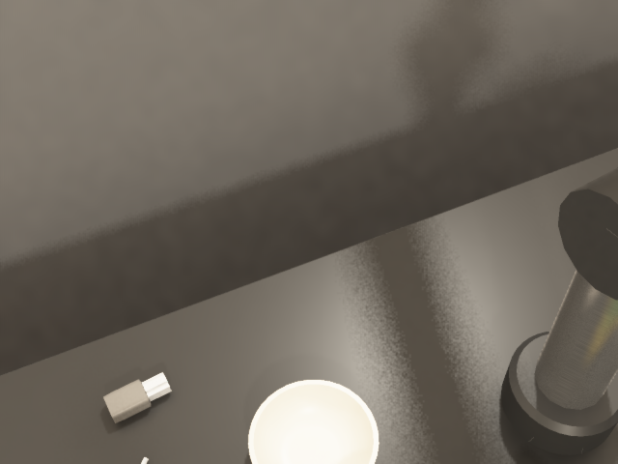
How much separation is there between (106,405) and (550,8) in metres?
0.631

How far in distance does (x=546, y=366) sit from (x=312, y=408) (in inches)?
5.64

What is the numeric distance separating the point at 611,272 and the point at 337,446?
208 mm

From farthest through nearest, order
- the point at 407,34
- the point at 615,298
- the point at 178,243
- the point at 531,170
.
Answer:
the point at 531,170, the point at 178,243, the point at 407,34, the point at 615,298

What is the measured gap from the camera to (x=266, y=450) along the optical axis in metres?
0.459

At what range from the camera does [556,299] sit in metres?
0.534

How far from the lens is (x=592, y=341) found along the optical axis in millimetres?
390

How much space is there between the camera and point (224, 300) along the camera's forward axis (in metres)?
0.540

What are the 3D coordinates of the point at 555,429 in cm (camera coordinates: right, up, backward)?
(14.2, -11.4, -44.1)

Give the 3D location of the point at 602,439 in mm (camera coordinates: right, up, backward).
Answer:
(173, -122, -453)

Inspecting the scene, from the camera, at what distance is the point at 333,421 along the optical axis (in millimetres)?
475

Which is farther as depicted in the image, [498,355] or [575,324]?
[498,355]

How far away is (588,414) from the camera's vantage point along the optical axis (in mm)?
443

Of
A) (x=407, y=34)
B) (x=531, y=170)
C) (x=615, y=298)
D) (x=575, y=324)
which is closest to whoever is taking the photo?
(x=615, y=298)

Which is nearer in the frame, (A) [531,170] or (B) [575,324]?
(B) [575,324]

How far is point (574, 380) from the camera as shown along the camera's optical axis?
16.60 inches

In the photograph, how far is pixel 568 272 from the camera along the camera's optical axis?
1.799ft

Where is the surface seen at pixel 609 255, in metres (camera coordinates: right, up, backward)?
(0.130, -0.010, -0.331)

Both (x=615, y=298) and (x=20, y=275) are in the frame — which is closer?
(x=615, y=298)

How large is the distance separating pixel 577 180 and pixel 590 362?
0.775ft

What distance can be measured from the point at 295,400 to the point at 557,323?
6.50 inches

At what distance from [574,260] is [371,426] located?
6.57 inches

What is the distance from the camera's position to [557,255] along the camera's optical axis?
558 mm
